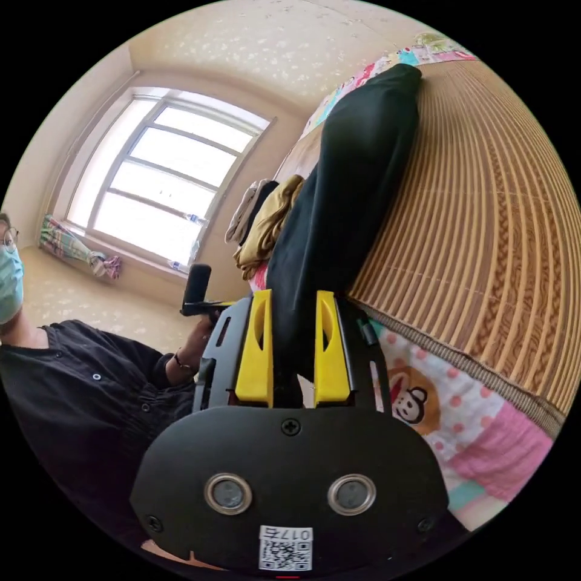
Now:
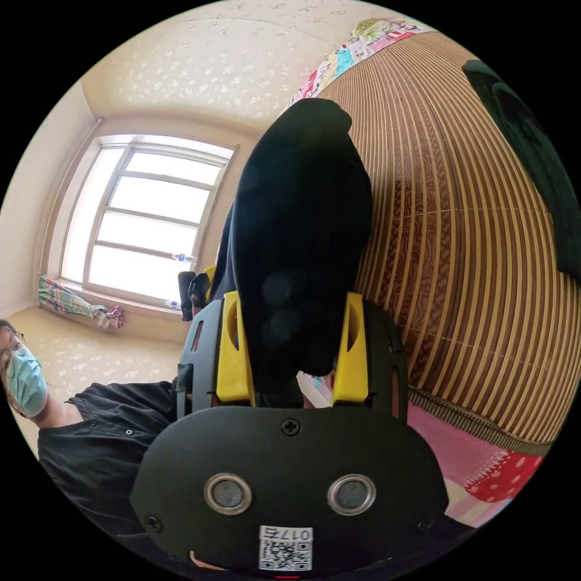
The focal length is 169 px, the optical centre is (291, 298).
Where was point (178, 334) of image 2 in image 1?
[174, 296]
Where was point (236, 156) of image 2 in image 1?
[272, 128]
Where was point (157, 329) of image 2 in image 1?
[153, 288]
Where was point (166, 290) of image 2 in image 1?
[169, 250]
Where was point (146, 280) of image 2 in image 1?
[151, 235]
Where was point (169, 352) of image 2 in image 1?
[162, 313]
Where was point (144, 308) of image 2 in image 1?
[144, 264]
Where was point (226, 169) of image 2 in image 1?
[258, 139]
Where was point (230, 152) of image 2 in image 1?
[266, 123]
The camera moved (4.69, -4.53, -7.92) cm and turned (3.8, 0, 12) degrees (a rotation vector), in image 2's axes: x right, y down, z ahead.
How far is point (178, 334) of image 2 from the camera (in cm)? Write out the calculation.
In image 1: (174, 296)
Lens distortion: too large to triangulate
Estimated depth ≈ 150.3 cm
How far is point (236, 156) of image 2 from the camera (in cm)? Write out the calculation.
In image 1: (272, 128)
Lens distortion: too large to triangulate
Estimated depth ≈ 134.8 cm
